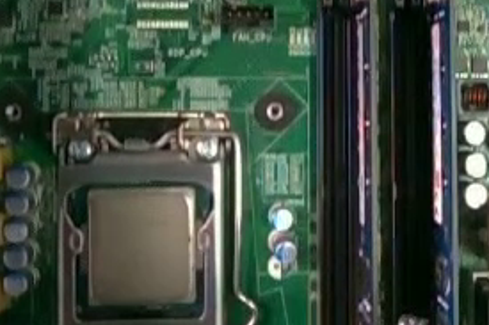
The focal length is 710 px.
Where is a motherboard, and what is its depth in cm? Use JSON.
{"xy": [8, 25], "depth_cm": 20.4}
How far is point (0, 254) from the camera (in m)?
0.200
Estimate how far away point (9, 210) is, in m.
0.194
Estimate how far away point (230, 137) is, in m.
0.206
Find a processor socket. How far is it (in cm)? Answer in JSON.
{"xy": [139, 249], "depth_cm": 19.9}
